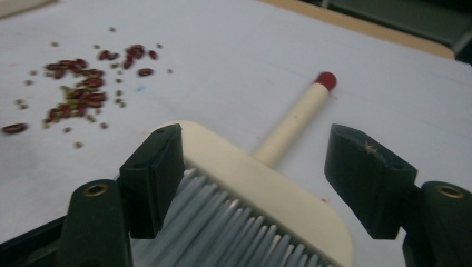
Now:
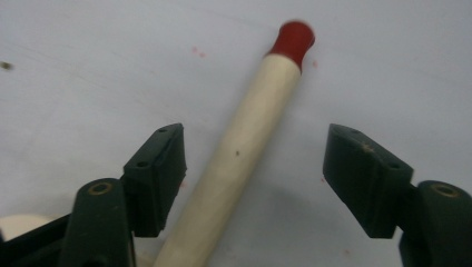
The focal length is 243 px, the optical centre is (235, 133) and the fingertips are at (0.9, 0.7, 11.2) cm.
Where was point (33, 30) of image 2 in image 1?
[184, 58]
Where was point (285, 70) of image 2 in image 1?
[319, 92]
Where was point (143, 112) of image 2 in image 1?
[236, 103]
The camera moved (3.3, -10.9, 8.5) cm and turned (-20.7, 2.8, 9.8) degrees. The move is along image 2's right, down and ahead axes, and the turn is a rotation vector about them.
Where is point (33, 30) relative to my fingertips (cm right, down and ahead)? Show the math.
Same point in image 1: (184, 58)
Lens distortion: small
Corrected for the turn = (184, 58) rotated by (20.7, -2.8, -9.8) degrees = (136, -43)
Disparity in x = 136 - 33 = 103 px
Pixels from centre = 136 - 235 = -99 px
Depth = (focal length * move right - pixels from centre * move ahead) / disparity = (243 * 3.3 - (-99) * 8.5) / 103 = (801.9 - (-841.5)) / 103 = 1643.4 / 103 = 16.0 cm
Right of the camera = (x - centre x) * depth / focal length = (33 - 235) * 16.0 / 243 = -13.3 cm
Down from the camera = (y - centre y) * depth / focal length = (30 - 133) * 16.0 / 243 = -6.8 cm
Offset = (right, down, depth) - fingertips = (-13.3, -6.8, 16.0) - (0.9, 0.7, 11.2) = (-14.2, -7.5, 4.8) cm
Would closing now pinch that exact spot? no
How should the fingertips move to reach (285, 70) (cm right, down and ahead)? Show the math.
Same point in image 1: (319, 92)
Lens distortion: small
Corrected for the turn = (319, 92) rotated by (20.7, -2.8, -9.8) degrees = (300, -23)
Disparity in y = -23 - 70 = -93 px
Pixels from centre = -23 - 133 = -156 px
Depth = (focal length * move down - pixels from centre * move ahead) / disparity = (243 * (-10.9) - (-156) * 8.5) / (-93) = (-2648.7 - (-1326)) / (-93) = -1322.7 / (-93) = 14.2 cm
Right of the camera = (x - centre x) * depth / focal length = (285 - 235) * 14.2 / 243 = 2.9 cm
Down from the camera = (y - centre y) * depth / focal length = (70 - 133) * 14.2 / 243 = -3.7 cm
Offset = (right, down, depth) - fingertips = (2.9, -3.7, 14.2) - (0.9, 0.7, 11.2) = (2.0, -4.4, 3.0) cm
Would closing now pinch that exact spot? no
